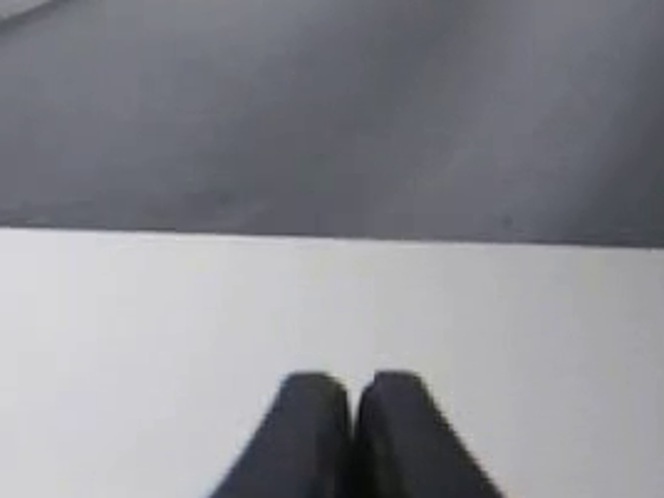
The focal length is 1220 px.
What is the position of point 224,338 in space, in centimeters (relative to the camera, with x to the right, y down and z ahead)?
(-5.8, 4.8, 65.7)

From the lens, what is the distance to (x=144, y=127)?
1003mm

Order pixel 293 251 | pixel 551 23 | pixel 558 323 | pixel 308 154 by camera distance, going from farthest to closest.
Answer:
pixel 308 154
pixel 551 23
pixel 293 251
pixel 558 323

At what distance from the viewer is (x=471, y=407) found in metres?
0.607

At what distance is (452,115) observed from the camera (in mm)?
978

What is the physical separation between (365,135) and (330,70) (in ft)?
0.207

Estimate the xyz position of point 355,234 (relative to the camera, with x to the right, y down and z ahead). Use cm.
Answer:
(2.0, -1.3, 104.2)

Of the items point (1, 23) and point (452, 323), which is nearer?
point (452, 323)

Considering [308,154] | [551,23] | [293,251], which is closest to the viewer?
[293,251]

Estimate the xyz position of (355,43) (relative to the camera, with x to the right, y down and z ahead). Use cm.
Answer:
(1.9, -16.2, 95.2)

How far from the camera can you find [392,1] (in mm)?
931

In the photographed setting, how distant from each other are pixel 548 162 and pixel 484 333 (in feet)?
1.192

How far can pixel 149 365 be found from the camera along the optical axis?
2.088 feet

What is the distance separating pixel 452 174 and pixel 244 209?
17.9cm

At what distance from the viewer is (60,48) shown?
96.9 cm

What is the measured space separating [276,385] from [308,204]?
0.422 m

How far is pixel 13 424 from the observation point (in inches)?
23.53

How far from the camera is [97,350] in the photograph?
0.647m

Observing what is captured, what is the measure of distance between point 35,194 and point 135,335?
16.53 inches

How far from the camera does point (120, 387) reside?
0.621 m

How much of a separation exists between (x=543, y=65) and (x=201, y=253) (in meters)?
0.360

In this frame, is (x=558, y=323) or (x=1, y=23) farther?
(x=1, y=23)
